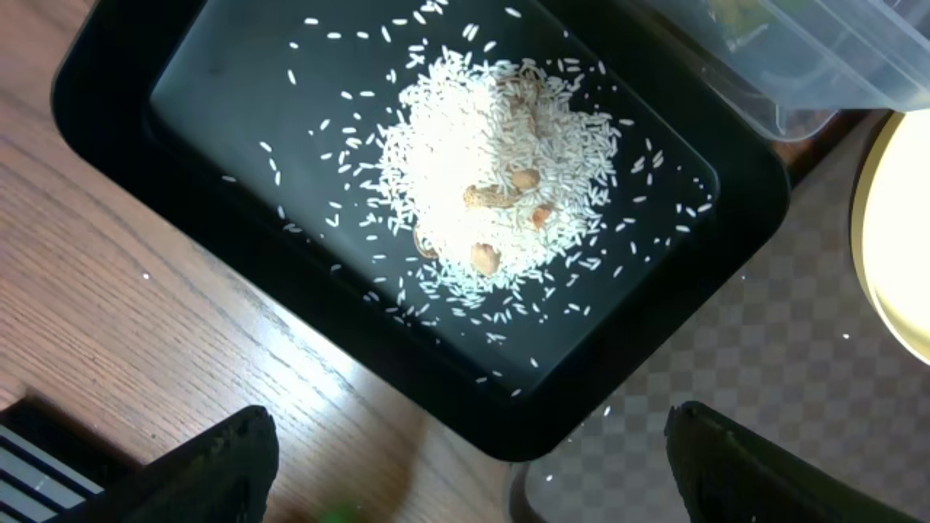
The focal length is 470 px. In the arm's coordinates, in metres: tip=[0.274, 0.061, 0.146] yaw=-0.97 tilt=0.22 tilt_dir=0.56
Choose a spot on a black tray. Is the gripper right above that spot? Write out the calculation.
Black tray: pixel (169, 130)
Spot straight below the gripper: (464, 258)
Error right in the image ≈ -0.147 m
Error up in the image ≈ 0.062 m
Image right, in the arm's axes = (cos(yaw), sin(yaw)) = (cos(-0.97), sin(-0.97)) = (0.565, -0.825)
Image up, in the arm's axes = (-sin(yaw), cos(yaw)) = (0.825, 0.565)
Move = error right × image right + error up × image up = -0.147 × (0.565, -0.825) + 0.062 × (0.825, 0.565) = (-0.032, 0.156) m
Target = tip + move = (0.274, 0.061) + (-0.032, 0.156) = (0.242, 0.217) m
Length of the move = √((-0.032)² + 0.156²) = 0.159 m
Lined up (within 0.02 m)? 0.159 ≥ 0.02, so no
